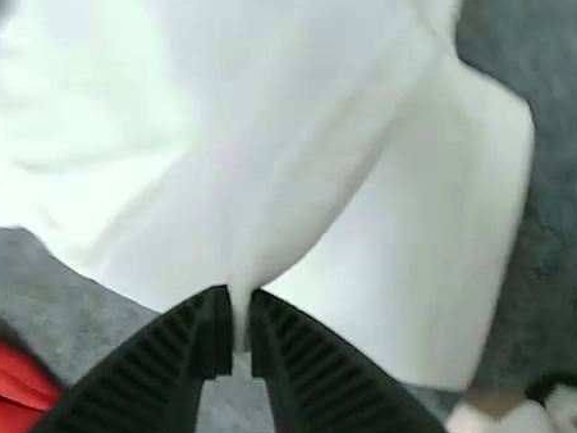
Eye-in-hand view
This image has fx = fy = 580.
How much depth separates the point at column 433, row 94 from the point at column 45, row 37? 40 mm
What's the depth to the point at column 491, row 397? 221 mm
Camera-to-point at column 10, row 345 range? 271 mm
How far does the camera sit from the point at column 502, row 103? 206 mm
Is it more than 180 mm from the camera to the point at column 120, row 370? no
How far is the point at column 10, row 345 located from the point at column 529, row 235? 231 mm
